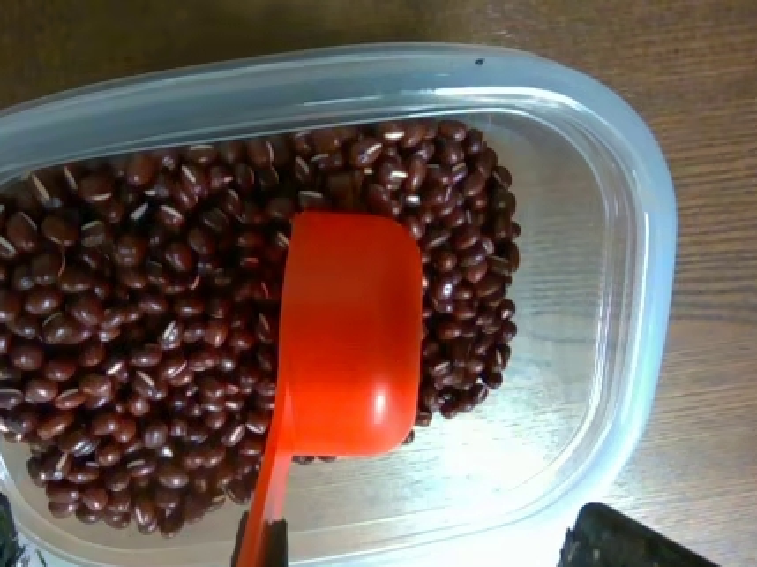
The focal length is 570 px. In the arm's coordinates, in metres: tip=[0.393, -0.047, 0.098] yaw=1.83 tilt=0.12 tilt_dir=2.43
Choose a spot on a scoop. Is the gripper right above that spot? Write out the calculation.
Scoop: at (344, 414)
Spot straight below the gripper: (284, 427)
Error right in the image ≈ 0.013 m
Error up in the image ≈ 0.004 m
Image right, in the arm's axes = (cos(yaw), sin(yaw)) = (cos(1.83), sin(1.83)) = (-0.256, 0.967)
Image up, in the arm's axes = (-sin(yaw), cos(yaw)) = (-0.967, -0.256)
Move = error right × image right + error up × image up = 0.013 × (-0.256, 0.967) + 0.004 × (-0.967, -0.256) = (-0.007, 0.012) m
New position = tip + move = (0.393, -0.047) + (-0.007, 0.012) = (0.386, -0.035) m
Distance to move = √((-0.007)² + 0.012²) = 0.014 m
Lined up (within 0.02 m)? 0.014 < 0.02, so yes
